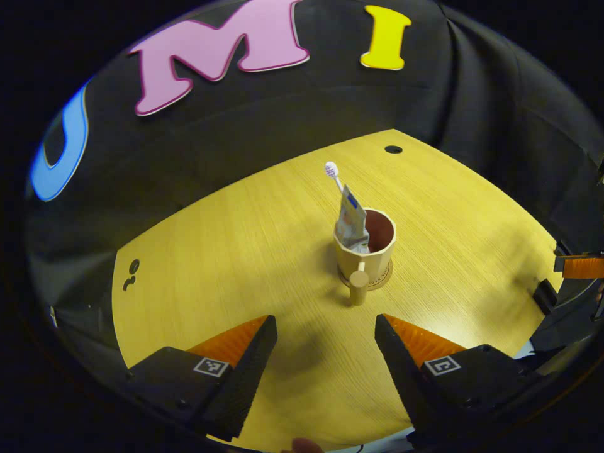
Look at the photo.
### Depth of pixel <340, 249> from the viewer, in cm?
Approx. 23.2 centimeters.

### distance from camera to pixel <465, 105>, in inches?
Approx. 17.1 inches.

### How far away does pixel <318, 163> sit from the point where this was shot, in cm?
Approx. 53.1 centimeters.

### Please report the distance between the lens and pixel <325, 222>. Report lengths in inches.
Approx. 15.2 inches.

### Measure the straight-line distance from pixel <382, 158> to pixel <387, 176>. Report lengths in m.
Approx. 0.099 meters.

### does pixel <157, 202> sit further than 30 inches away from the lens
No.

